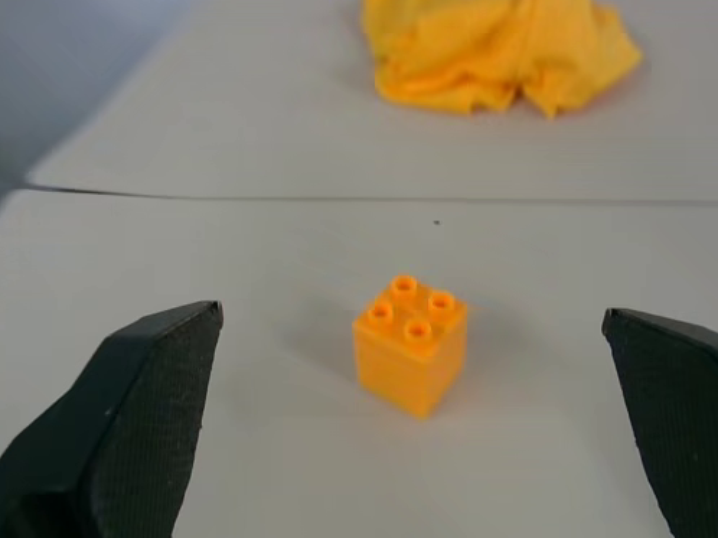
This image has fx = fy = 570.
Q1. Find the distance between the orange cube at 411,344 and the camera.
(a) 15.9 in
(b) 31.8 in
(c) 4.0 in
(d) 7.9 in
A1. d

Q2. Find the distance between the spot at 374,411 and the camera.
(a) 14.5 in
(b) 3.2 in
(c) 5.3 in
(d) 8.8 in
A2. d

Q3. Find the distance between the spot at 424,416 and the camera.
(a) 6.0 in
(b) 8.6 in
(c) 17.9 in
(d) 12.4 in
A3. b

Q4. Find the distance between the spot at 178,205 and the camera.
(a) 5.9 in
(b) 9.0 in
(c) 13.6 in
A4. c

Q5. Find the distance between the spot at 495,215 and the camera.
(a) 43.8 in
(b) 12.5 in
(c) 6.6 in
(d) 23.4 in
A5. b

